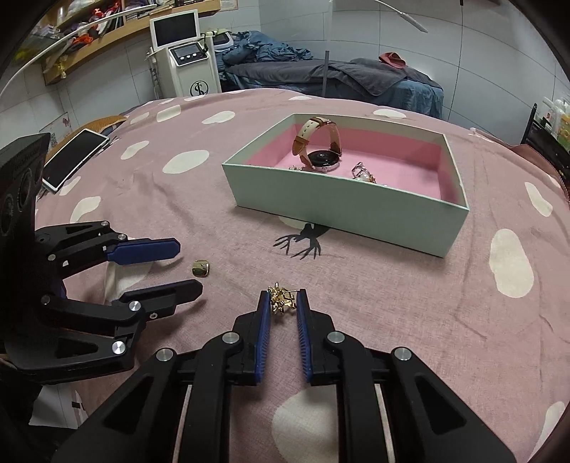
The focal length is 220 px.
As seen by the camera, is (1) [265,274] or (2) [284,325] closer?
(2) [284,325]

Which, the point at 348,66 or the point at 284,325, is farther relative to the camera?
the point at 348,66

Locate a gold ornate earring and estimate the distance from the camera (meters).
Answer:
(281, 301), 0.125 meters

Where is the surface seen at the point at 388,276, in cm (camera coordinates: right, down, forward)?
(7.1, 2.5, 13.6)

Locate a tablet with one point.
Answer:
(72, 156)

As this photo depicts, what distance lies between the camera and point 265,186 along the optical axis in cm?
17.6

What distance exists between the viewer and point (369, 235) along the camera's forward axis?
0.160 meters

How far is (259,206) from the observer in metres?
0.197

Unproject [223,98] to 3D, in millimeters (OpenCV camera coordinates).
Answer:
(-157, -366, 465)

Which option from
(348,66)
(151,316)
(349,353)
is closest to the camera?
(349,353)

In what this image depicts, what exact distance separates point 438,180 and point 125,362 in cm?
30.6

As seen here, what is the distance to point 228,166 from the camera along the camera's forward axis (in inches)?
7.03

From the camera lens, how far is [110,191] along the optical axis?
256 millimetres

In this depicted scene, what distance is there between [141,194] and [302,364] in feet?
0.870

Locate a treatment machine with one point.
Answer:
(185, 53)

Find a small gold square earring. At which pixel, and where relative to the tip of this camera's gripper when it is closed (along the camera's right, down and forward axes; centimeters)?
(201, 268), offset (-6.5, -1.5, 2.9)

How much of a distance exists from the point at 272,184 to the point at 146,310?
0.128m

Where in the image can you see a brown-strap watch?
(318, 149)

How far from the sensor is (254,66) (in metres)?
1.195

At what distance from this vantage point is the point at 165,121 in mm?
435

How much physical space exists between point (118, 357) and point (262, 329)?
0.227 feet

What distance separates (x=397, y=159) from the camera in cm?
23.4
